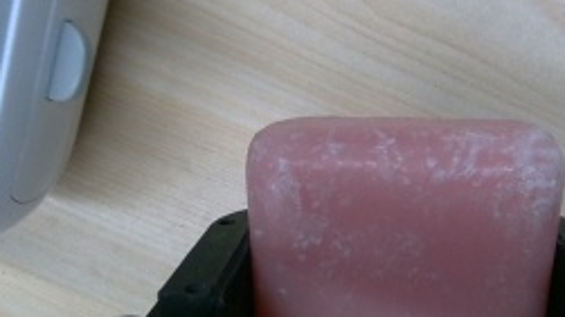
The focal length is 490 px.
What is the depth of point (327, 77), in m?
0.158
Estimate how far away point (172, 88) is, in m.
0.165
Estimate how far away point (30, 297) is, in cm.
18.7
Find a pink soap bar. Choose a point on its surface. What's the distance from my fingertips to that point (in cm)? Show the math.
Where the fingertips would meet: pixel (391, 244), depth ≈ 11.2 cm
Pink soap bar: pixel (404, 207), depth ≈ 7.0 cm
Forward = object depth - fingertip depth = 7.0 - 11.2 = -4.2 cm
Right of the fingertips ≈ -0.2 cm
Down from the fingertips ≈ -0.8 cm
Straight-line distance = √(forward² + right² + down²) = √((-4.2)² + (-0.2)² + (-0.8)²) = 4.3 cm
